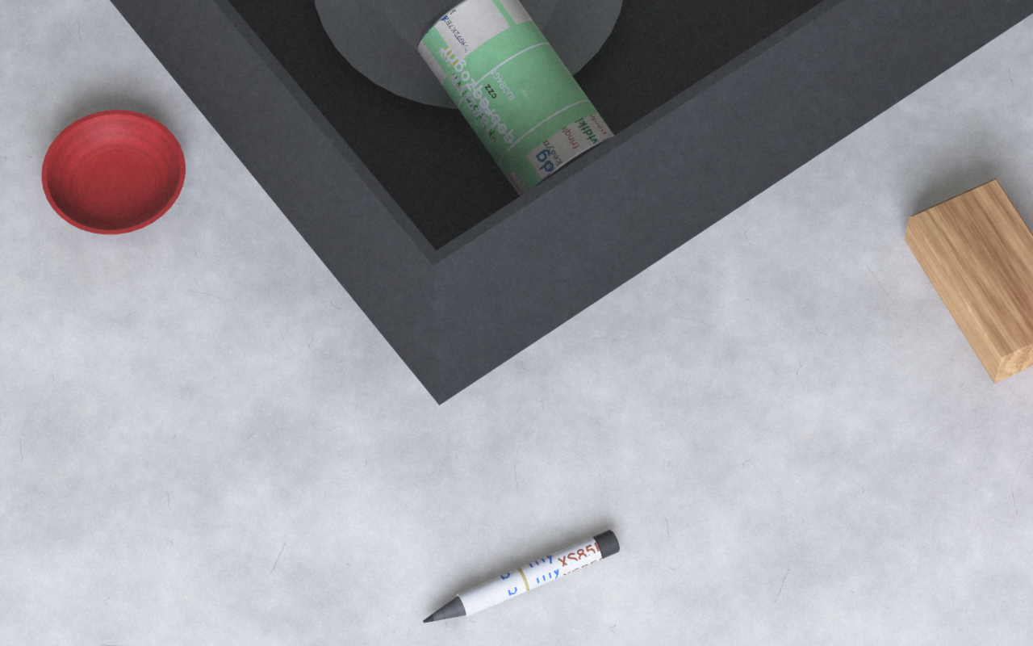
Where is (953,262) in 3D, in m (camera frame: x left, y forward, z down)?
(-0.255, 1.997, -0.036)

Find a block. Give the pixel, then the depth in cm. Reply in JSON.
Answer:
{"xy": [981, 273], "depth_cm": 199.4}

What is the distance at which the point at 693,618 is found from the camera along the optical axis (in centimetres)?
192.7

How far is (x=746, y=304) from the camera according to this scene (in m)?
2.019

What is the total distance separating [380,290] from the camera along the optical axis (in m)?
1.957

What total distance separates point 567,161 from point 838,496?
0.813ft

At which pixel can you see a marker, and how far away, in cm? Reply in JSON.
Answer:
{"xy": [529, 576], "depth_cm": 192.4}

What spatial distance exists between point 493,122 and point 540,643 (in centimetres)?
30.8

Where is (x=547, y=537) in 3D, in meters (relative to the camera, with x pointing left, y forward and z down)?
(-0.018, 1.950, 0.122)

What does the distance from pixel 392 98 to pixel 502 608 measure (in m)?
0.340

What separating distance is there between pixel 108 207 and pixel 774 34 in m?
0.421

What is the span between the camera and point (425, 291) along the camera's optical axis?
1878 millimetres

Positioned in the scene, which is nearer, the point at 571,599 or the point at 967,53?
the point at 571,599

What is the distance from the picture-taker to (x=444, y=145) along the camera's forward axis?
2066 millimetres

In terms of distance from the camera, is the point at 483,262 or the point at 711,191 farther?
the point at 711,191

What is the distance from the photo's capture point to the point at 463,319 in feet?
6.289

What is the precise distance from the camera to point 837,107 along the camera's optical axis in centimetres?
202.9

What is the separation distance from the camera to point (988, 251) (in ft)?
6.562
